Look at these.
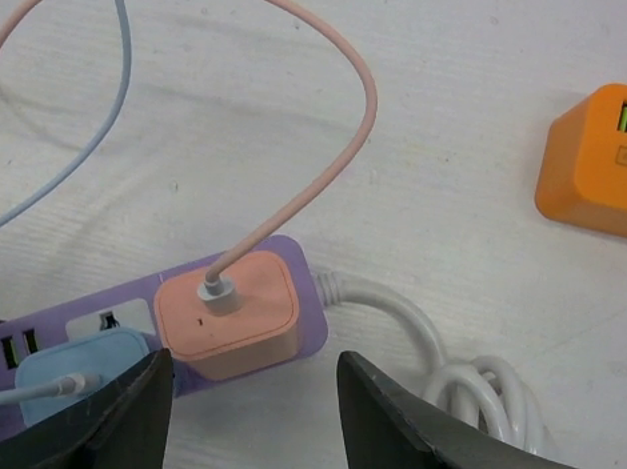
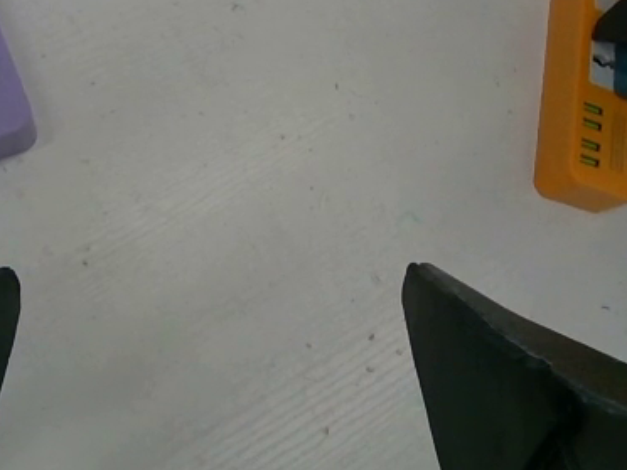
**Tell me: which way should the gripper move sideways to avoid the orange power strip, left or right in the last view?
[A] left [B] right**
A

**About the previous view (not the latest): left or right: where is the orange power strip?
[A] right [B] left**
A

